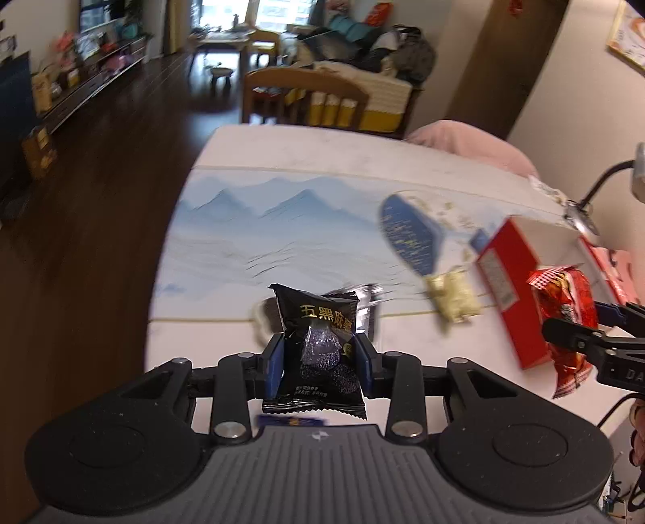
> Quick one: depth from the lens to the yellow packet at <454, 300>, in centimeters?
Maybe 35.1 cm.
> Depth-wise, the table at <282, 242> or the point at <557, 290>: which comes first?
That's the point at <557, 290>.
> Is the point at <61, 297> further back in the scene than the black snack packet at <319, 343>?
yes
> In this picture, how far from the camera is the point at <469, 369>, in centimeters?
8.6 cm, roughly.
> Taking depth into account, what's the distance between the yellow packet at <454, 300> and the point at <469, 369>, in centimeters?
Around 29.0 cm.
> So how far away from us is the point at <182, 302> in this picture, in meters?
About 0.313 m.
